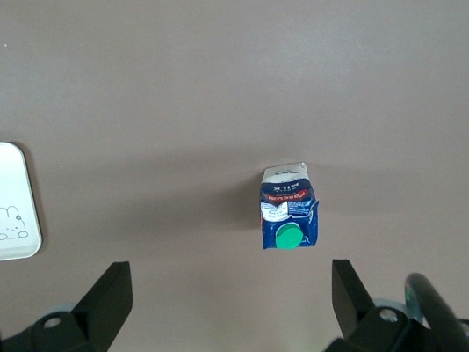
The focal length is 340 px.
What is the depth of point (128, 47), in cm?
58.0
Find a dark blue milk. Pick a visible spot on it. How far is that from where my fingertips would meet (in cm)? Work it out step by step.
Where the fingertips would meet: at (231, 266), depth: about 16.4 cm
Dark blue milk: at (289, 219), depth: about 41.1 cm
Forward = object depth - fingertip depth = 41.1 - 16.4 = 24.7 cm
Right of the fingertips: about 5.3 cm
Down from the fingertips: about 3.4 cm
Straight-line distance = sqrt(forward^2 + right^2 + down^2) = sqrt(24.7^2 + 5.3^2 + 3.4^2) = 25.5 cm
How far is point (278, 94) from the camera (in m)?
0.58
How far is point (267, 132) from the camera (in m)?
0.59
